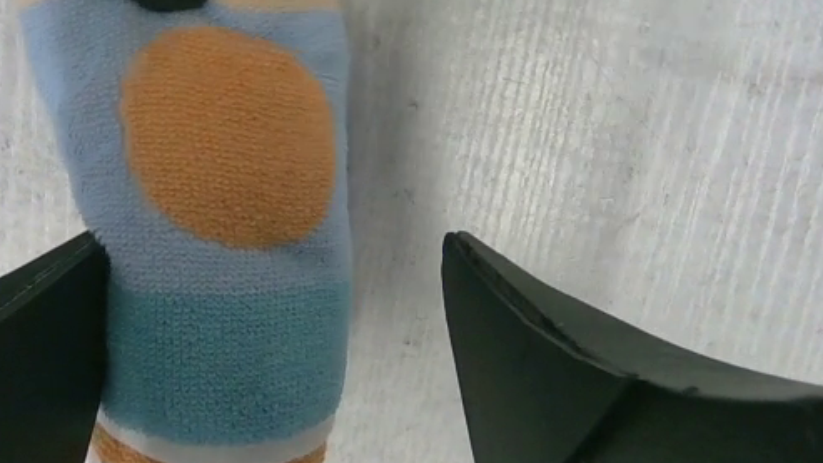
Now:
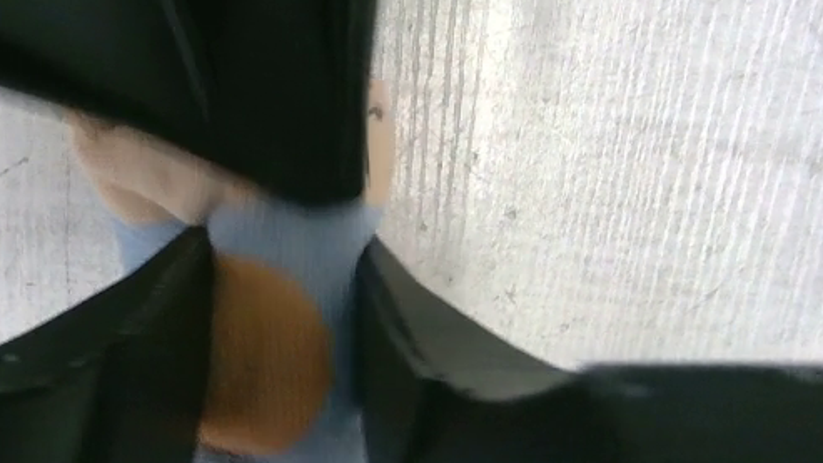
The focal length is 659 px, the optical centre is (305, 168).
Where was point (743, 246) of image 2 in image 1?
[670, 171]
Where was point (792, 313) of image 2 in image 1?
[726, 254]
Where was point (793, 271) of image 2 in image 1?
[729, 206]
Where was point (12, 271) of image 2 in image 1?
out of view
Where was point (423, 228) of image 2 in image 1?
hidden
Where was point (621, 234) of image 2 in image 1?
[532, 142]
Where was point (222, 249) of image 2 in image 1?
moved
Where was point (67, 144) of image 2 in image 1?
out of view
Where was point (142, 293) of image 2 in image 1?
on the gripper
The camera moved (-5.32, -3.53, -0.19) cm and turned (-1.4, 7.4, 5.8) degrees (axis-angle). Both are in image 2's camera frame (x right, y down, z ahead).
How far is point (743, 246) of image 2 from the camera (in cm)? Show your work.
Match in image 1: (670, 171)
Lens distortion: small
With the camera's turn undone = (670, 171) rotated by (1.4, -7.4, -5.8) degrees = (564, 125)
Disparity in x = 564 - 743 = -179 px
Pixels from centre = 564 - 305 = 259 px
Depth = (focal length * move right - pixels from centre * move ahead) / disparity = (659 * (-5.32) - 259 * (-0.19)) / (-179) = (-3505.88 - (-49.21)) / (-179) = -3456.67 / (-179) = 19.3 cm
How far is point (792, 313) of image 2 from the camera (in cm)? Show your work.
Match in image 1: (726, 254)
Lens distortion: small
With the camera's turn undone = (726, 254) rotated by (1.4, -7.4, -5.8) degrees = (619, 197)
Disparity in x = 619 - 792 = -173 px
Pixels from centre = 619 - 305 = 314 px
Depth = (focal length * move right - pixels from centre * move ahead) / disparity = (659 * (-5.32) - 314 * (-0.19)) / (-173) = (-3505.88 - (-59.66)) / (-173) = -3446.22 / (-173) = 19.9 cm
